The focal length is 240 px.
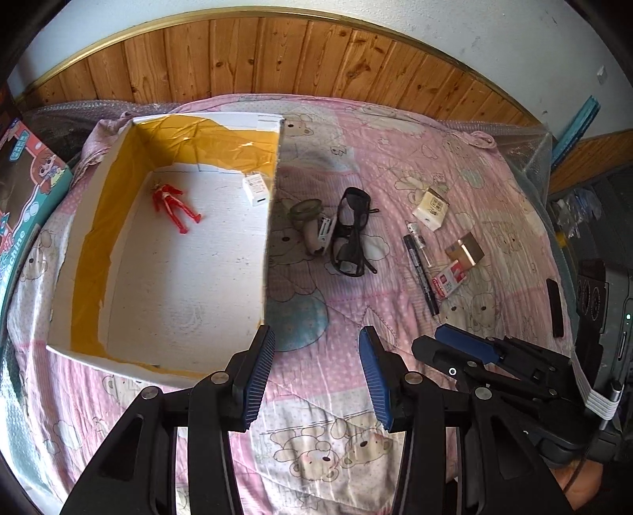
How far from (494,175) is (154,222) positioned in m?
0.86

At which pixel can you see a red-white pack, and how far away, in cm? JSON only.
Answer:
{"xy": [449, 277], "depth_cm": 35.4}

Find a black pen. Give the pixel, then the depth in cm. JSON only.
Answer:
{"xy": [421, 273], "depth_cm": 35.2}

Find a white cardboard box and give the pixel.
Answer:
(63, 313)

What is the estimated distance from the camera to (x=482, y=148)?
58.4 centimetres

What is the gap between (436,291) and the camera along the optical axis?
35.5cm

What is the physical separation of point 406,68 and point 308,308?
57.0cm

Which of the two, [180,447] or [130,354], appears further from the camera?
[130,354]

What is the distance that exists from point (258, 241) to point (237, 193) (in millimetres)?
89

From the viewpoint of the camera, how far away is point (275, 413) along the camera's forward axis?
0.824 feet

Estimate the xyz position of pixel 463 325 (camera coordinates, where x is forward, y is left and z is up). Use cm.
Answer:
(34.5, -24.4, -9.6)

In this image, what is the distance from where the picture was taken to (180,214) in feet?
1.02

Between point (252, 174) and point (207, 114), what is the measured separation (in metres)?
0.12

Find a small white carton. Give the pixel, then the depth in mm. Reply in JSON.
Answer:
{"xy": [432, 209], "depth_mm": 390}

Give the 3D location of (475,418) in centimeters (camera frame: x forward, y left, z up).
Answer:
(5.4, -5.1, -4.8)

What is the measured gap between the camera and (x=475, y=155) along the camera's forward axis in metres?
0.57

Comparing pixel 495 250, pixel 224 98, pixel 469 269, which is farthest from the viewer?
pixel 495 250

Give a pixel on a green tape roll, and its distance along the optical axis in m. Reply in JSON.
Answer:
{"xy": [305, 210], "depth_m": 0.328}

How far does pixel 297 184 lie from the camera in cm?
37.2

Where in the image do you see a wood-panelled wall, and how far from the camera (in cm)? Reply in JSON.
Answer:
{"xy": [277, 60], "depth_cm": 35.6}

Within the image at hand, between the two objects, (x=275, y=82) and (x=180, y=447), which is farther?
(x=275, y=82)

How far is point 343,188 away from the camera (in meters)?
0.39

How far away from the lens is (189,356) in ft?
0.82
